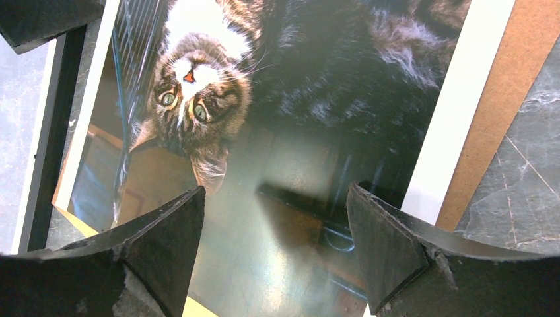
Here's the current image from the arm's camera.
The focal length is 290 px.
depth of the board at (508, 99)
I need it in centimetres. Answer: Around 12.8 centimetres.
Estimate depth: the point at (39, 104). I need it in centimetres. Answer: Depth: 28.5 centimetres.
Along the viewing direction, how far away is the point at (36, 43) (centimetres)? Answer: I'd estimate 24.2 centimetres.
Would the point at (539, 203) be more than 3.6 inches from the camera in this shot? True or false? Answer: True
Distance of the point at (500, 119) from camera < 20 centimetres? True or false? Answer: True
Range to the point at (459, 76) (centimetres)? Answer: Approximately 13.7 centimetres.
